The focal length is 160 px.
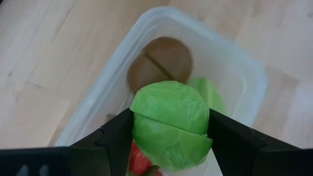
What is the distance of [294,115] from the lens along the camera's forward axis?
190 mm

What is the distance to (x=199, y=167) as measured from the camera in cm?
16.9

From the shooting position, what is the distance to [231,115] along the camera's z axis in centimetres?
18.0

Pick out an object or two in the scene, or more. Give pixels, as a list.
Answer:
- tupperware [244, 79]

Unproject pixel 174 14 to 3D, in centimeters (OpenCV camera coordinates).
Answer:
(1.4, -6.3, 13.0)

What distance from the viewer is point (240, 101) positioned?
0.184 m

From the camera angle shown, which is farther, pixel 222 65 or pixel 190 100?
pixel 222 65

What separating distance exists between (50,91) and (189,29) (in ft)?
0.490

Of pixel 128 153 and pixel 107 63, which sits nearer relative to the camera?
pixel 128 153

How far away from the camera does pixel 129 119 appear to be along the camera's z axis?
88 millimetres

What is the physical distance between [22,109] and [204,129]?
17.4 centimetres

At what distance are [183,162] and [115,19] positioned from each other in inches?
6.43

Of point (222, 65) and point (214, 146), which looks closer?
point (214, 146)

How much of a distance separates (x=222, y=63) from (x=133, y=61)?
0.111 m

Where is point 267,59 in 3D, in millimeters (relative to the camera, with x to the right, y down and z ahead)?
(137, -37, 195)

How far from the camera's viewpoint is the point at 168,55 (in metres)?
0.133

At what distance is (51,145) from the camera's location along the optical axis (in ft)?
0.510

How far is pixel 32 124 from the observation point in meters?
0.156
